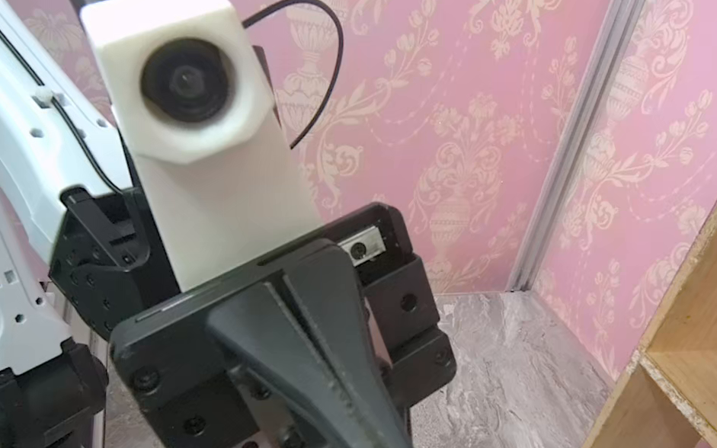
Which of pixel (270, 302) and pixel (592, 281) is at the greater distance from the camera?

pixel (592, 281)

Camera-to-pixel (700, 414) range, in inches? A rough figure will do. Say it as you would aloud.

sixteen inches

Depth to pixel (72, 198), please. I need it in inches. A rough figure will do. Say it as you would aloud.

eleven inches

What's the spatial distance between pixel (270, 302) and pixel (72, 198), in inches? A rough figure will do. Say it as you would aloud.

seven inches

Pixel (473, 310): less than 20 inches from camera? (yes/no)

no

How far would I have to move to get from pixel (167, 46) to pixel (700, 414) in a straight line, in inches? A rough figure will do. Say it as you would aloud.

nineteen inches

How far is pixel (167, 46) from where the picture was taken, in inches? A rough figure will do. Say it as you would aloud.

five inches

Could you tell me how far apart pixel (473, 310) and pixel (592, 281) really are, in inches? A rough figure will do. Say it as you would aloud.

nine inches

